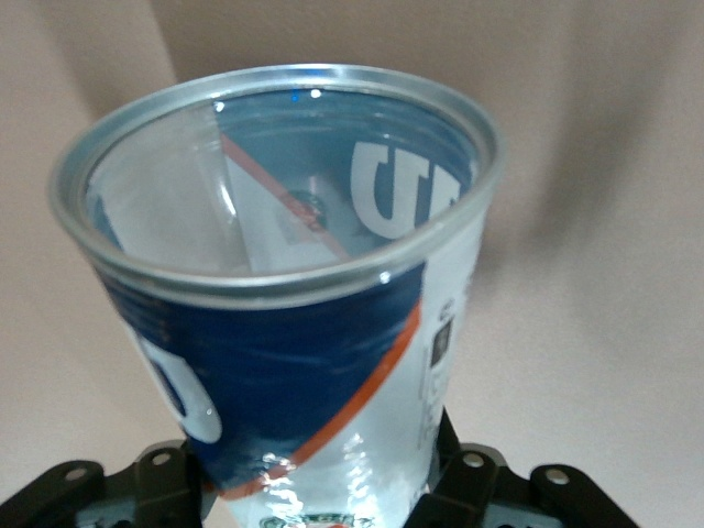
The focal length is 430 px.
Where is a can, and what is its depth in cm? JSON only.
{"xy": [297, 297], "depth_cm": 5.6}
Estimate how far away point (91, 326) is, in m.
0.17
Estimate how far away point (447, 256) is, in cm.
9.2
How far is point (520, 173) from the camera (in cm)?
11.9
